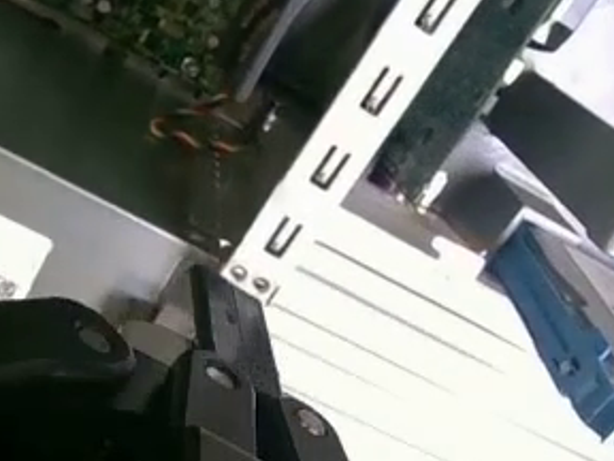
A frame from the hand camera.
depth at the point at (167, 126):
31.3 centimetres
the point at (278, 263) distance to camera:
22.9 centimetres
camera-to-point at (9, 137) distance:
23.2 centimetres
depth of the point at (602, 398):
28.4 centimetres
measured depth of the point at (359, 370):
45.2 centimetres
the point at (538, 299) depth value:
34.7 centimetres
